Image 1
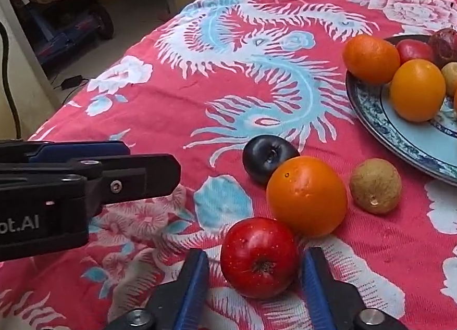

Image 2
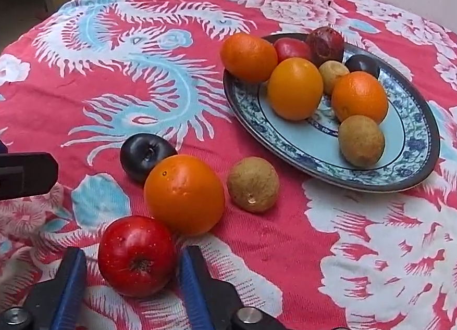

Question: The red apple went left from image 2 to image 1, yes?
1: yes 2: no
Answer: 2: no

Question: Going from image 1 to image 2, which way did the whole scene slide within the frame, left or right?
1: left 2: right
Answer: 1: left

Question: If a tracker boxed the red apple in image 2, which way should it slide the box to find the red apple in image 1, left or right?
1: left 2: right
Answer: 2: right

